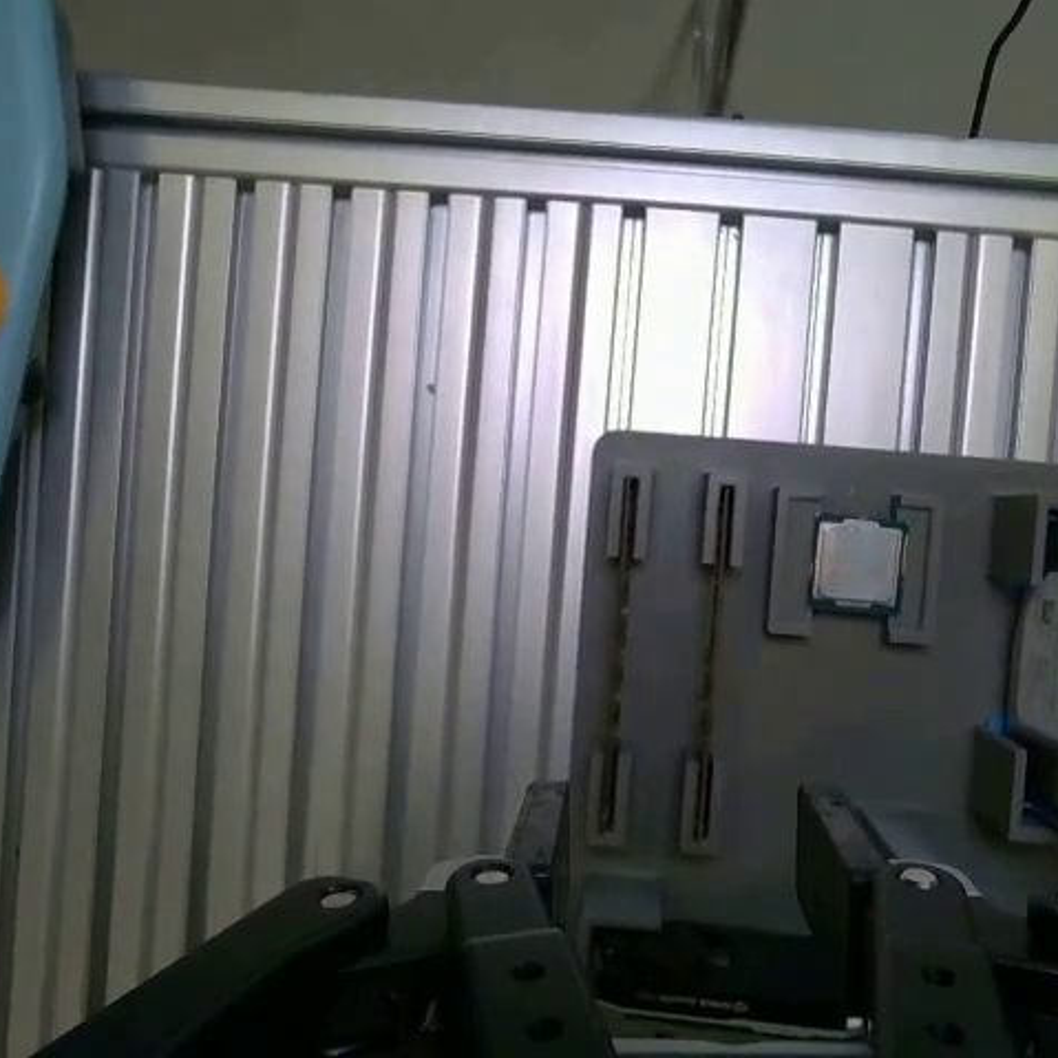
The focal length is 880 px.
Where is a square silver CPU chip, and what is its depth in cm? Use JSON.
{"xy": [858, 566], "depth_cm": 33.5}
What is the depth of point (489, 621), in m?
0.355
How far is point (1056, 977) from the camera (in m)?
0.099
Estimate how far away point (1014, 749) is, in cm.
31.5
